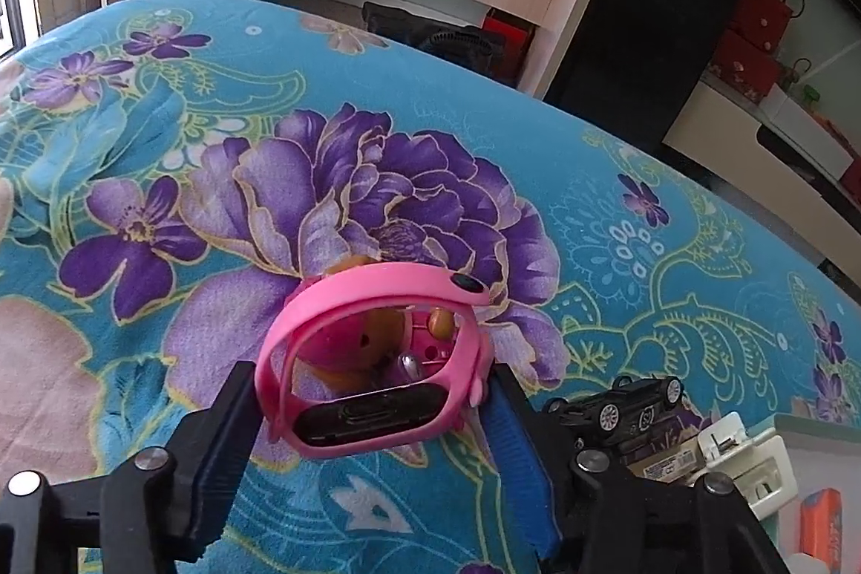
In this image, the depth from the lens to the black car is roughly 14.3 centimeters.
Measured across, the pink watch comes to 5.8 centimeters.
